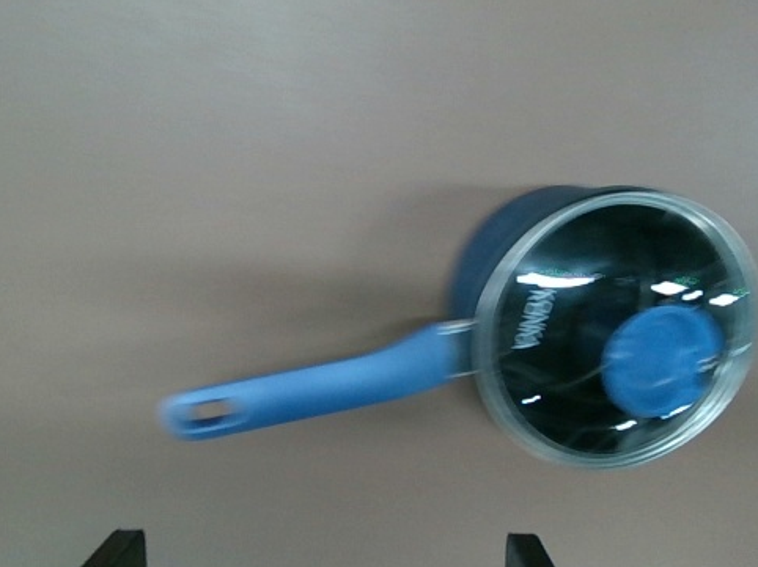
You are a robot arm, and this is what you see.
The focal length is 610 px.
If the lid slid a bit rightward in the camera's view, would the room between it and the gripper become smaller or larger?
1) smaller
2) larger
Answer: 2
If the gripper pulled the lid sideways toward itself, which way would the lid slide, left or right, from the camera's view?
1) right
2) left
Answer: 2
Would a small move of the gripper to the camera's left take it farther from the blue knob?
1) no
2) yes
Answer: 2
